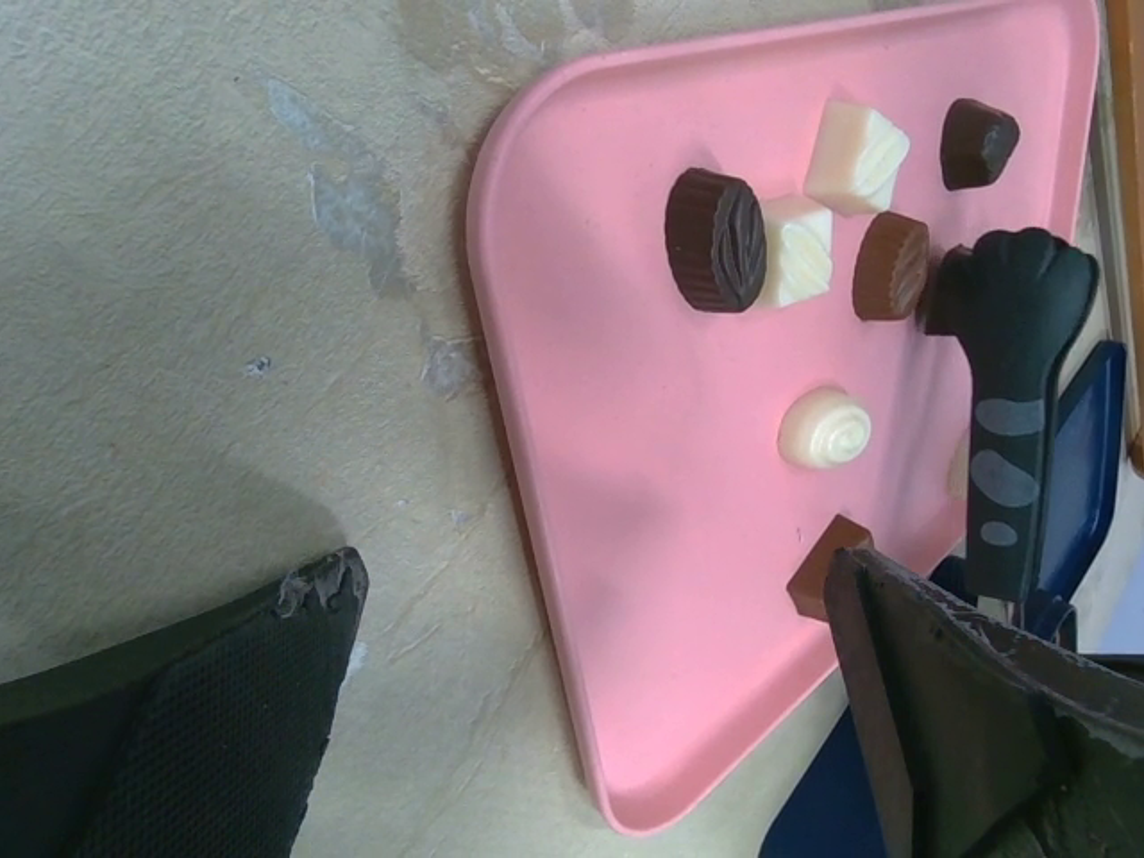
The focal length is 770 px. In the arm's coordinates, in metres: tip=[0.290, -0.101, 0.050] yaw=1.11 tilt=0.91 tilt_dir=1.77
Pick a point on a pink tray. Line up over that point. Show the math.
Pink tray: pixel (647, 388)
Where the gripper would land: (490, 506)
Gap right in the image ≈ 0.047 m
Gap up in the image ≈ 0.020 m
Image right, in the arm's axes = (cos(yaw), sin(yaw)) = (cos(1.11), sin(1.11)) = (0.445, 0.896)
Image up, in the arm's axes = (-sin(yaw), cos(yaw)) = (-0.896, 0.445)
Move = gap right × image right + gap up × image up = 0.047 × (0.445, 0.896) + 0.020 × (-0.896, 0.445) = (0.003, 0.051) m
New position = tip + move = (0.290, -0.101) + (0.003, 0.051) = (0.293, -0.050) m
Length of the move = √(0.003² + 0.051²) = 0.051 m
Lined up before moving (within 0.02 m)? 0.051 ≥ 0.02, so no
